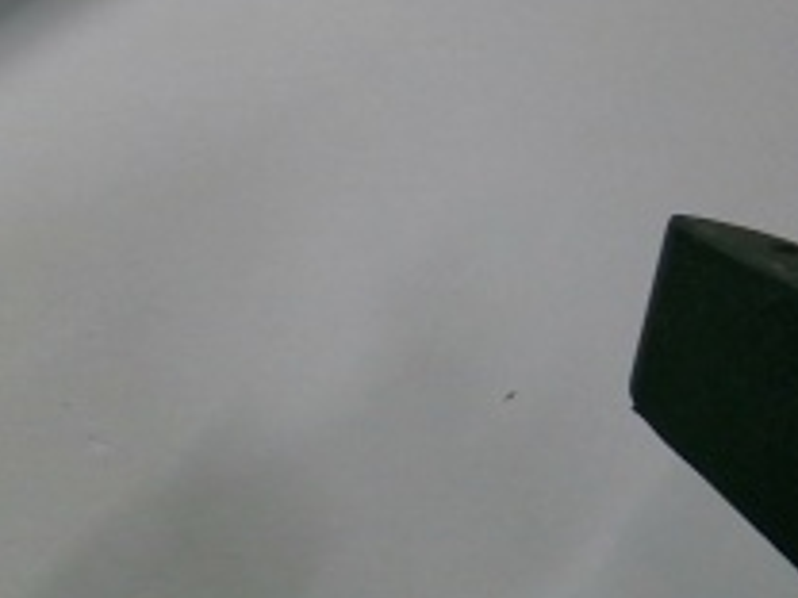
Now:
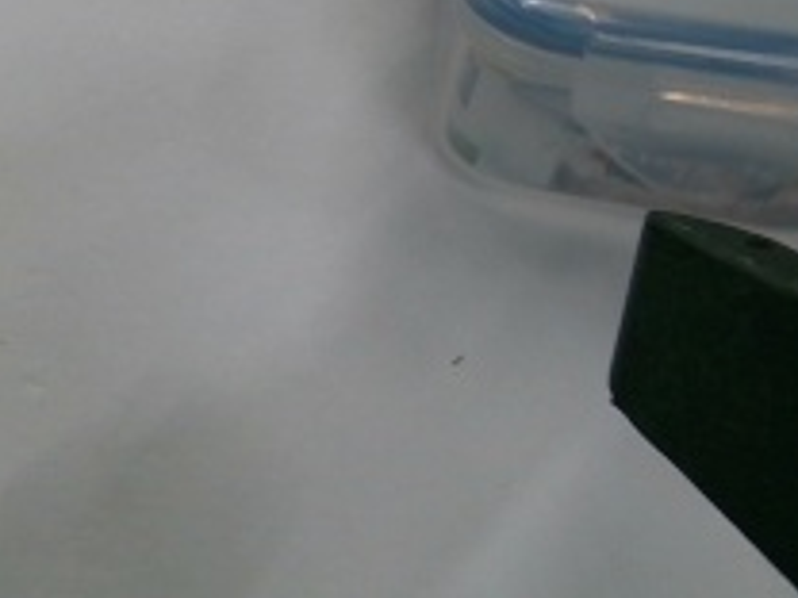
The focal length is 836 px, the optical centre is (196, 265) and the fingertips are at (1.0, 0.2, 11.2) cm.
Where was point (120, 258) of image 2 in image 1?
[175, 316]
